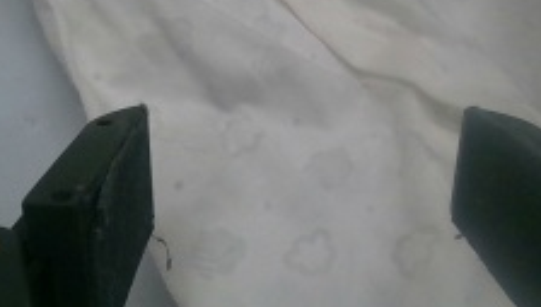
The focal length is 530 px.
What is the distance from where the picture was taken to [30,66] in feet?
0.532

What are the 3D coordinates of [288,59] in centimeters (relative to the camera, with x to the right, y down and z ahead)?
(0.6, -3.4, 18.8)

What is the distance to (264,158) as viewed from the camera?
176mm

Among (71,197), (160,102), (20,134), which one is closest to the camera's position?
(71,197)

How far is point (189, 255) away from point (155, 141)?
39mm

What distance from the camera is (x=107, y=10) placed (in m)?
0.164

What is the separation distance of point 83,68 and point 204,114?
41 mm

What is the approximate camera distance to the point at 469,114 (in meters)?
0.099

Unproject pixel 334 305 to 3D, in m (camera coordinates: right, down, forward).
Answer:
(0.019, 0.045, 0.158)

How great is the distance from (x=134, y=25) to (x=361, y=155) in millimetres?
90

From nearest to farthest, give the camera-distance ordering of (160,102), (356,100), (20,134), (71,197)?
1. (71,197)
2. (20,134)
3. (160,102)
4. (356,100)

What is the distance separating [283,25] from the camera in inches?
8.27

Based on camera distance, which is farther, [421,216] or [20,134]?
[421,216]

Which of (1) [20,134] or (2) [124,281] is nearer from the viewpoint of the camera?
(2) [124,281]

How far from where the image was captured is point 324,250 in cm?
16.6

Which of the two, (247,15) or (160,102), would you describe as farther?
(247,15)

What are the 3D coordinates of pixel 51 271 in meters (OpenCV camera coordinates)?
(-0.029, 0.016, 0.069)

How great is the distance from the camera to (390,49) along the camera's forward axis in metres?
0.210

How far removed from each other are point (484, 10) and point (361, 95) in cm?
9.7

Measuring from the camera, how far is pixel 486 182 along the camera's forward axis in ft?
0.310

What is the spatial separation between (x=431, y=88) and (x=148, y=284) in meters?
0.121

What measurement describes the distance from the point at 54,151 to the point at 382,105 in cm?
11.8

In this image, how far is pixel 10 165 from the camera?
0.145 m
